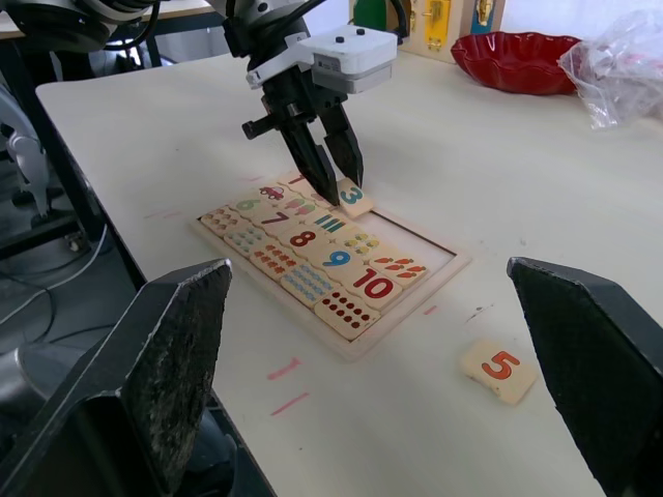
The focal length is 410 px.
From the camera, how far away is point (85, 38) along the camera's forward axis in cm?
31.8

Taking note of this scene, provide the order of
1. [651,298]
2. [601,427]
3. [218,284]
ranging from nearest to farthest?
[601,427] → [218,284] → [651,298]

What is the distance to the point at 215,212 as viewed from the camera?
13.79 inches

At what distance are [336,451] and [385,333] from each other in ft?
0.250

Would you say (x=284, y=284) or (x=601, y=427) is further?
(x=284, y=284)

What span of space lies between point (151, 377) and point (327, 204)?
0.972ft

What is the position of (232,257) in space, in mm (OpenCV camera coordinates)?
(-72, 8, 303)

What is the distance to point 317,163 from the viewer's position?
1.048 ft

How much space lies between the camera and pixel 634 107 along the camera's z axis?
477 mm

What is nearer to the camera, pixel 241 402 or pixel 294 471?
pixel 294 471

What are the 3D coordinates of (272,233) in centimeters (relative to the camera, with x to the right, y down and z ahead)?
(-4.4, -1.1, 32.1)

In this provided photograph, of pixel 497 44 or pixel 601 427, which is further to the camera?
pixel 497 44

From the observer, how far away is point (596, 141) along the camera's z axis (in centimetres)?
44.8

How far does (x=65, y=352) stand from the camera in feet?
1.334

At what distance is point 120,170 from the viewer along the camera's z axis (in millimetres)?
427

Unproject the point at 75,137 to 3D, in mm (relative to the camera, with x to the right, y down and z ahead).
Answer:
(-323, -141, 504)

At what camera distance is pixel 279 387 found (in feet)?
0.715

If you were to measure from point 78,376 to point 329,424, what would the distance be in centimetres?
16.4

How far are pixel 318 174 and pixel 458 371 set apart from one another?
0.182 meters

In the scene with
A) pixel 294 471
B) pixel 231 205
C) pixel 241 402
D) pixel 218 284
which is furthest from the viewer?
pixel 231 205

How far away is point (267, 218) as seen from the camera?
33.7 centimetres

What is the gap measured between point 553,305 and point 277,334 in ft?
0.608

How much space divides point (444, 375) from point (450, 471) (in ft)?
0.168
